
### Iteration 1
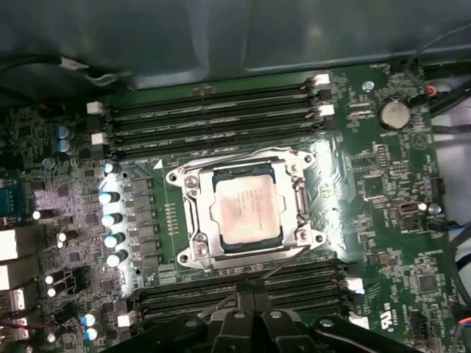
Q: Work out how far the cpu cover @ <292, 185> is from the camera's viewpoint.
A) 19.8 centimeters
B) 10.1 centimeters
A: A
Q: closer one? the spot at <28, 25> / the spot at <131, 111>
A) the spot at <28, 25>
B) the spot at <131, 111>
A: A
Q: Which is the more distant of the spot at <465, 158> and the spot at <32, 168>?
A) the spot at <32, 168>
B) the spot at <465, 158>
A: B
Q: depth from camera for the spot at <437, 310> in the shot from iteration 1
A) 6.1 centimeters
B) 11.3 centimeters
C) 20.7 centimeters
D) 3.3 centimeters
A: C

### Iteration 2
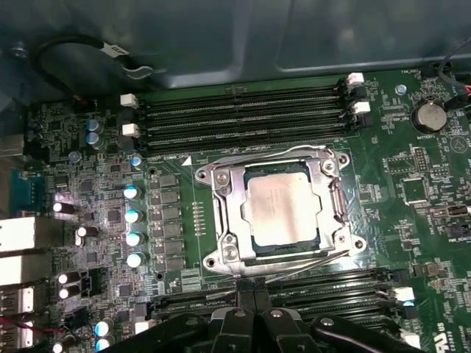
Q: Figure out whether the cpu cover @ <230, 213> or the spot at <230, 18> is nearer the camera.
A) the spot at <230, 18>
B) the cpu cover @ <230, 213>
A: A
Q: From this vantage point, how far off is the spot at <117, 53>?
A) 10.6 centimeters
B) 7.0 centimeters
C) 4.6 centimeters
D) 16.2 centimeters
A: D

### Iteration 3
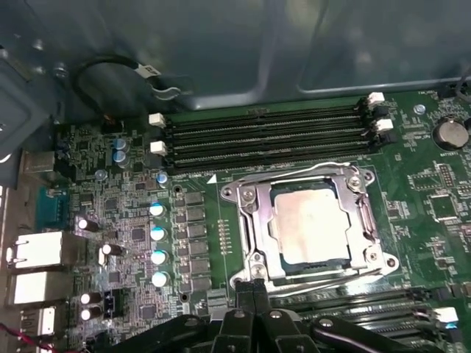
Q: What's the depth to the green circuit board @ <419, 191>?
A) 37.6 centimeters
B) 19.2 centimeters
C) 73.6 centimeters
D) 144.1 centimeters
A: B
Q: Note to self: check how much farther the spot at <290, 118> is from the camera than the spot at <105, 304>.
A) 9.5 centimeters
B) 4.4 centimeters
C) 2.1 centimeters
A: B
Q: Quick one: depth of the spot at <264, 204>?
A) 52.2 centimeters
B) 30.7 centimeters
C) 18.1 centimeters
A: C
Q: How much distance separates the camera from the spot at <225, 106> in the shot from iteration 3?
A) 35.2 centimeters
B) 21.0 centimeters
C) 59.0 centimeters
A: B
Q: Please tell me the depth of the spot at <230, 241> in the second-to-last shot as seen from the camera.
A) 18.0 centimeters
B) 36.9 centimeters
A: A
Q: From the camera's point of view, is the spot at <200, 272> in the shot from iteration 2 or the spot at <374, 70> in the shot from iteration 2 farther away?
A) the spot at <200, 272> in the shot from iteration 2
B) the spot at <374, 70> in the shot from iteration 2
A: B
